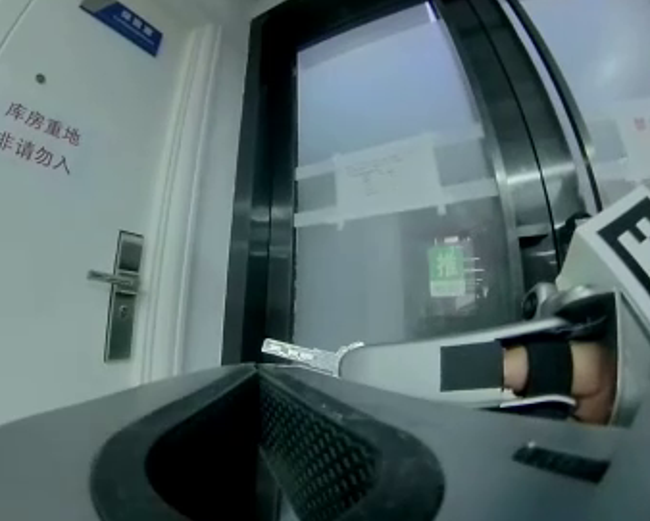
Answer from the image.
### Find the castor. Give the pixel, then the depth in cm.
I can't find the castor in this picture.

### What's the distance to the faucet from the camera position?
I can't see the faucet here.

### Point to the lock plate.
(125, 297)

### Can you tell if point (406, 85) is more than 190 cm away from the camera? (yes/no)
No.

### which is nearer, point (75, 33) or point (22, 85)
Point (22, 85).

